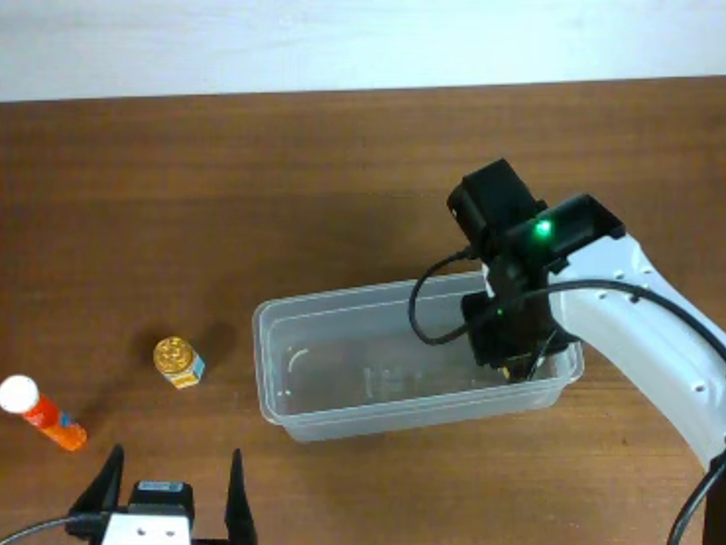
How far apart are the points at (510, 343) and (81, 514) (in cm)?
37.4
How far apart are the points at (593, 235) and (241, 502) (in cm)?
34.9
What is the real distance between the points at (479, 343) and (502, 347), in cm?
2.1
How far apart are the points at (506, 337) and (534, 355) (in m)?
0.03
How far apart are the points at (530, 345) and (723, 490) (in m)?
0.31
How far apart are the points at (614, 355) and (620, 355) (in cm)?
1.0
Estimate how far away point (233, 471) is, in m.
0.74
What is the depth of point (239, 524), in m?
0.71
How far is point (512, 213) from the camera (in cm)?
67.9
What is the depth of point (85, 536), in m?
0.71
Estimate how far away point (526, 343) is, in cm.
76.6
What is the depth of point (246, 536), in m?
0.72
